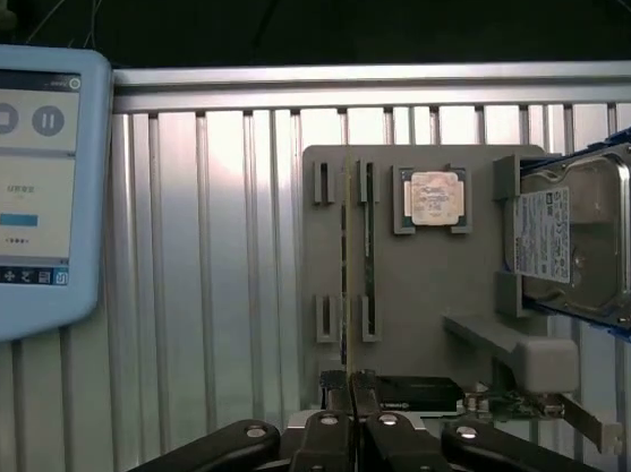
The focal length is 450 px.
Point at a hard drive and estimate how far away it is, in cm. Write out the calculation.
Position in the image: (588, 246)
Endpoints: (586, 151), (588, 320)
Size in the image = √((588 − 586)² + (320 − 151)²) = 169 px
True size ≈ 10.2 cm
Depth = focal length × true size ÷ size in the image = 450 × 10.2 ÷ 169 = 27.2 cm
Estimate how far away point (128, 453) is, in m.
0.371
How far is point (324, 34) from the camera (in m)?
1.222
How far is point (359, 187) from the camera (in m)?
0.361
